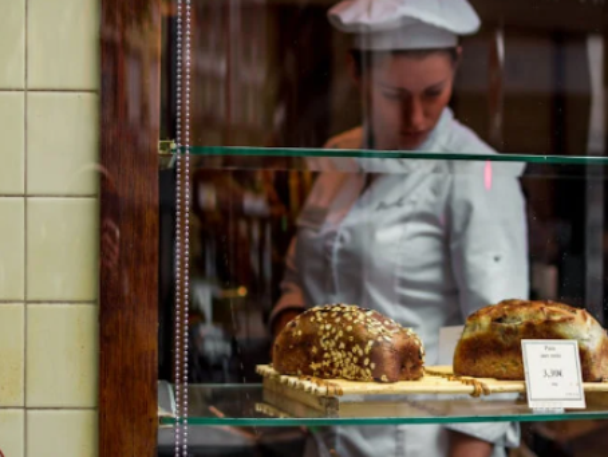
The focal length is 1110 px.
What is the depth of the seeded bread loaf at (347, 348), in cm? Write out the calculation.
Edge pixels: (274, 338), (424, 348)
Real size ~ 20.9 cm
Size in pixels = sqrt((424 - 274)**2 + (348 - 338)**2) = 150 px
Depth = focal length * real size / size in pixels = 1110 * 20.9 / 150 = 154.7 cm
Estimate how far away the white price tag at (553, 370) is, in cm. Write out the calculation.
Edge pixels: (553, 339), (553, 409)
Real size ~ 9.4 cm
Size in pixels = 409 - 339 = 70 px
Depth = focal length * real size / size in pixels = 1110 * 9.4 / 70 = 149.1 cm
